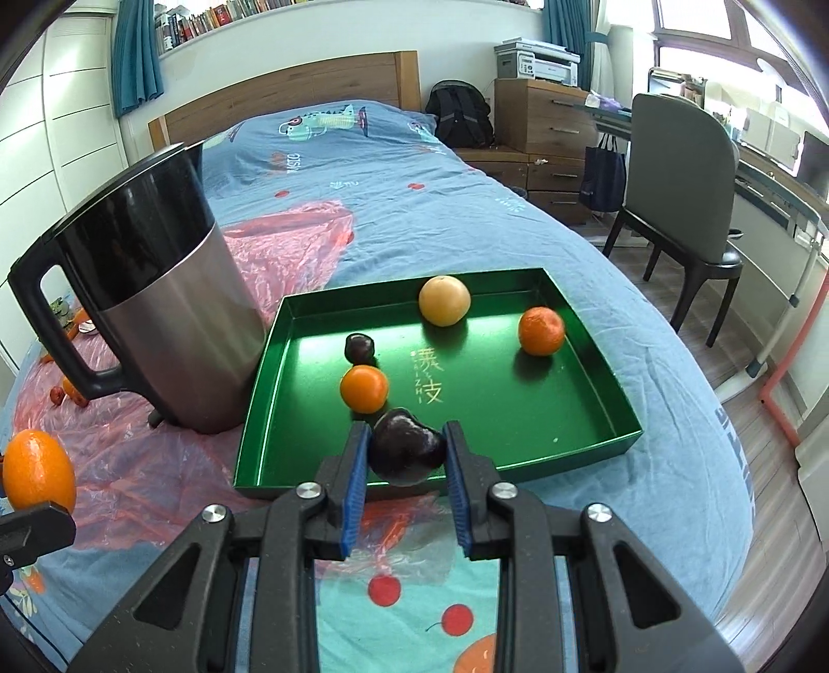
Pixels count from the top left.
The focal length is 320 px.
Is the yellow fruit at (444,301) wider than what fits between fingers that open to 89 millimeters? (Y/N) -> N
The location of the yellow fruit at (444,301): how do I move the dark plum at (359,347) there, using the camera's left/right, up/down and forward/back? -> Right by 79 millimeters, up by 44 millimeters and forward by 18 millimeters
